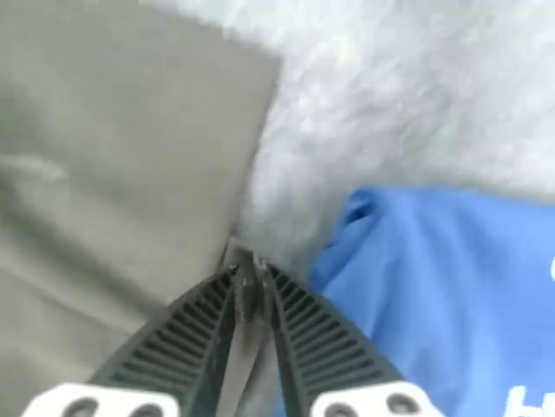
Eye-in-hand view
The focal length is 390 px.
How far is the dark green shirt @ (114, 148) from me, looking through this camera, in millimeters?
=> 132
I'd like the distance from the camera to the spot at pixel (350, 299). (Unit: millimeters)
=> 129
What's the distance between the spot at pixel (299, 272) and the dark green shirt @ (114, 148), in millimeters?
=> 79
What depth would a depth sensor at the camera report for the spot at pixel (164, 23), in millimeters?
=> 128
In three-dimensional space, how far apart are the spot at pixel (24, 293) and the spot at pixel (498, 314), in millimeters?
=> 165
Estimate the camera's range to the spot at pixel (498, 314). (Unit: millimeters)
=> 144
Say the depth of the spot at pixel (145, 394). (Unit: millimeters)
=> 72
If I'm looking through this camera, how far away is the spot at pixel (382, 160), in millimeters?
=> 147
